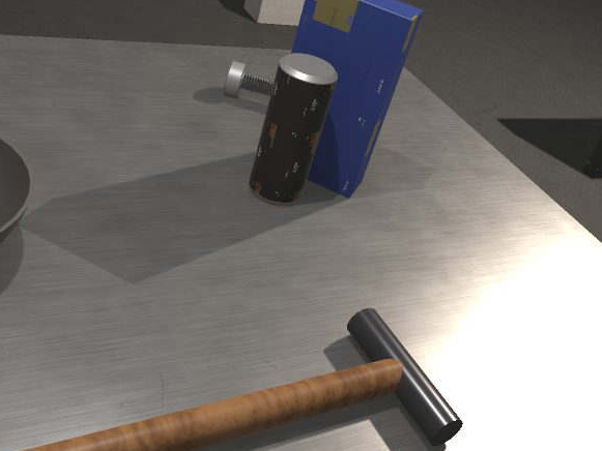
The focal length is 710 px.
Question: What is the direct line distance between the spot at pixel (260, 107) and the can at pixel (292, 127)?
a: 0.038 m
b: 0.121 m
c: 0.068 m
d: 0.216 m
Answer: d

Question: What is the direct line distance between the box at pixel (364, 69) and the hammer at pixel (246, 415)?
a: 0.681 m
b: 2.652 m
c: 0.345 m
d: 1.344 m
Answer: c

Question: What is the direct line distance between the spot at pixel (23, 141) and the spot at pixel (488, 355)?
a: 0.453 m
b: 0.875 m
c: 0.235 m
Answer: a

